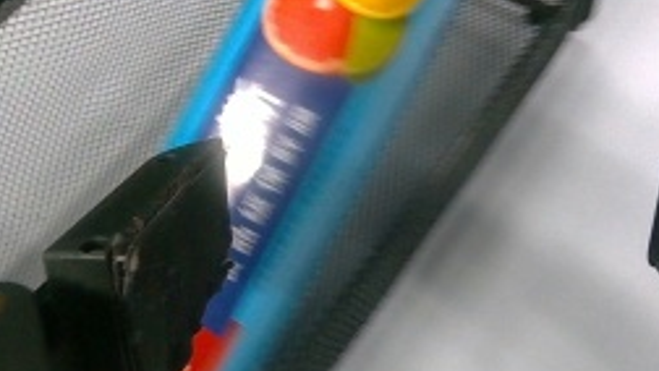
(1) What depth does the camera see the surface at column 168, row 189 at (inches)? Roughly is fine.
Solution: 3
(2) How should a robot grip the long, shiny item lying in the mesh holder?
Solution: Gently, across its narrow width
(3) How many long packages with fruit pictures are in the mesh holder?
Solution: There is one long package with fruit pictures.
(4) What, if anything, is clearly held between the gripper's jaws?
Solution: Nothing clearly visible
(5) How far from the camera would you say the surface at column 362, row 155 is (inches)? Roughly is fine.
Solution: 6
